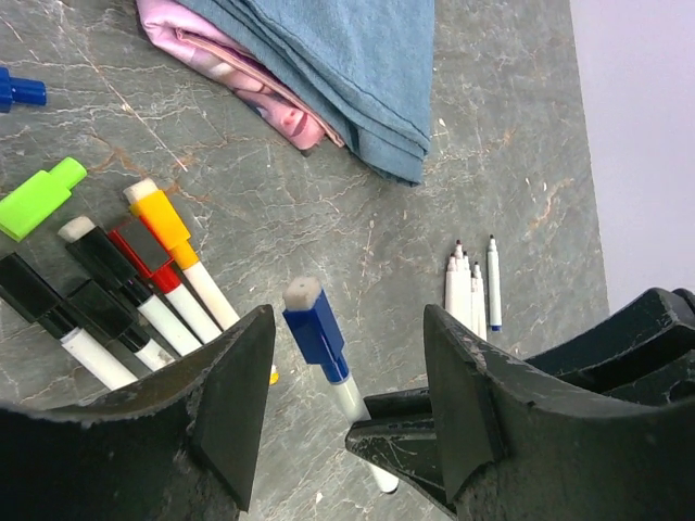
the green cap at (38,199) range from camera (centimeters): 15.0
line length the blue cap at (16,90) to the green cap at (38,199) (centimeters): 3.9
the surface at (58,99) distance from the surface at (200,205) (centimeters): 6.9
